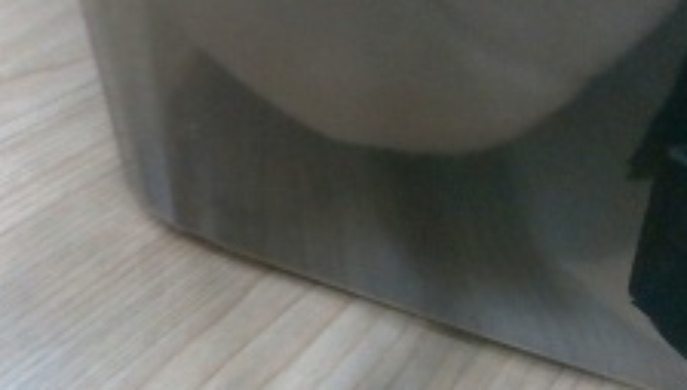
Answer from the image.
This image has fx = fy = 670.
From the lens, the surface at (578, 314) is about 141 millimeters away.
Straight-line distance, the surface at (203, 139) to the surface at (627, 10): 79 millimeters.
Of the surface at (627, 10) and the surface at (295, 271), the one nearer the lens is the surface at (627, 10).
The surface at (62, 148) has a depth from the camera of 174 millimeters.
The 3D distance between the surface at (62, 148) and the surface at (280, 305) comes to 74 millimeters.
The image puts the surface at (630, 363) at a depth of 150 millimeters.
